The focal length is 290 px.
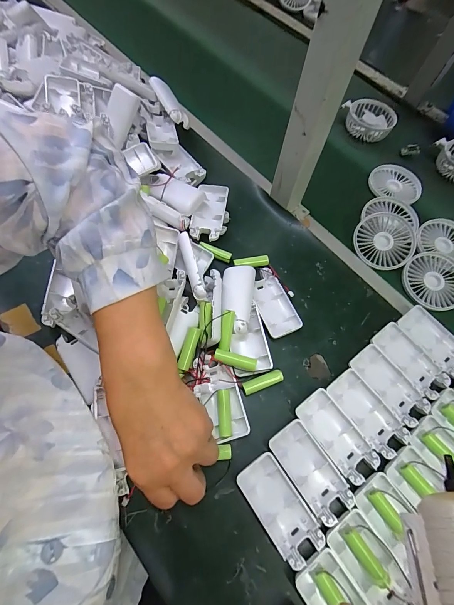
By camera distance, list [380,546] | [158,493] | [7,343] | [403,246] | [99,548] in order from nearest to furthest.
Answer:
[7,343] → [99,548] → [158,493] → [380,546] → [403,246]

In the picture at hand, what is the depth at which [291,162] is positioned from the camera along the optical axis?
0.392 metres

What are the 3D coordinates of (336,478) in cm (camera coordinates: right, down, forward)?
(11.6, 18.7, 30.5)

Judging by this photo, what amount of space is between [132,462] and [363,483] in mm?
234

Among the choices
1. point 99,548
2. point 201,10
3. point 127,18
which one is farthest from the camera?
point 127,18

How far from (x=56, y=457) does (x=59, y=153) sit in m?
0.229

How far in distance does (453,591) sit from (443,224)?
1.605ft

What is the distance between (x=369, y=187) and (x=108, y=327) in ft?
1.623

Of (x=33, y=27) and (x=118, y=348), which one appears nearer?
(x=118, y=348)

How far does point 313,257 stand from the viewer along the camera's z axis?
423 mm

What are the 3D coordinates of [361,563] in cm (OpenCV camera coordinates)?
(12.8, 24.7, 27.2)

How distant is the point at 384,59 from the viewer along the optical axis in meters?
1.158

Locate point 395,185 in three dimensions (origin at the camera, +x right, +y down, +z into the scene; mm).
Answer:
(297, -206, 506)

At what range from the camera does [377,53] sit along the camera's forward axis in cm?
114.3

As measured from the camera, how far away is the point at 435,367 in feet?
1.160

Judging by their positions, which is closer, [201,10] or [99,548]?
[99,548]

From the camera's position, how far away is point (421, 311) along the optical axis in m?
0.382

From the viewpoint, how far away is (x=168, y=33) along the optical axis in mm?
768

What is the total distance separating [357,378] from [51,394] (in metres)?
0.315

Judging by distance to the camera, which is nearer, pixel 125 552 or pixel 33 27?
pixel 125 552

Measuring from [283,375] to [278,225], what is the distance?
23.0cm

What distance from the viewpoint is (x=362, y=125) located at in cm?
55.0

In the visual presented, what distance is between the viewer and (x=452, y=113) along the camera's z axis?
0.569 meters
